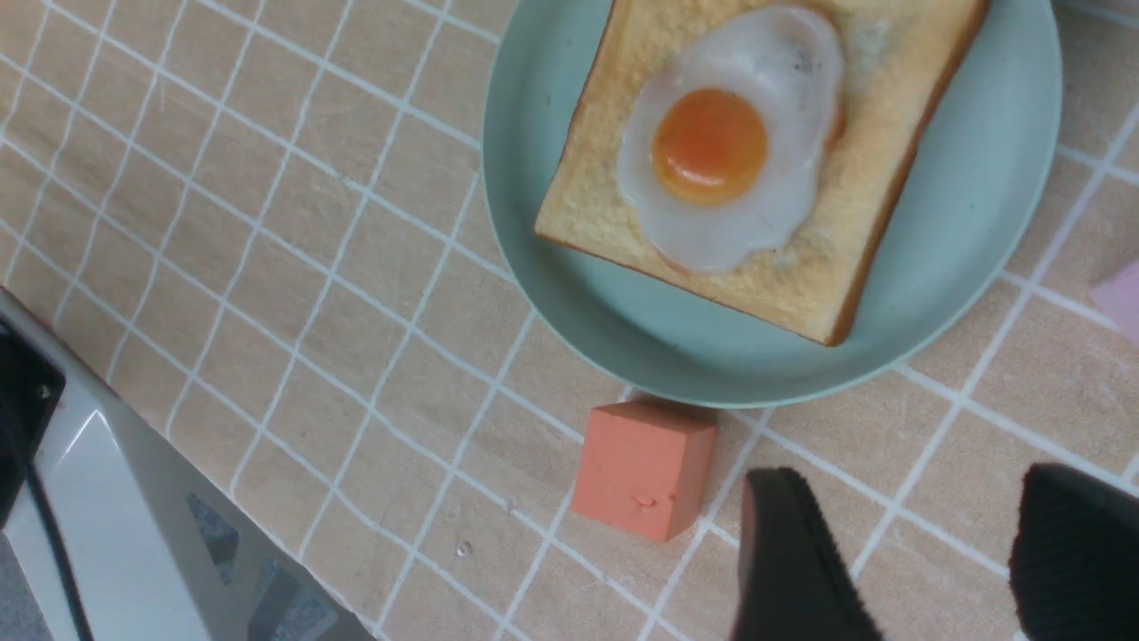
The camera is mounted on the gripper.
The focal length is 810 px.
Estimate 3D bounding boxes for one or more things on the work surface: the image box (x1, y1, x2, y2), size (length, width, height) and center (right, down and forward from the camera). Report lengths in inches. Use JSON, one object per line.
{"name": "orange block", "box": [570, 402, 716, 542], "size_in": [1.6, 1.4, 1.4], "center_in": [1.1, 1.9, 10.7]}

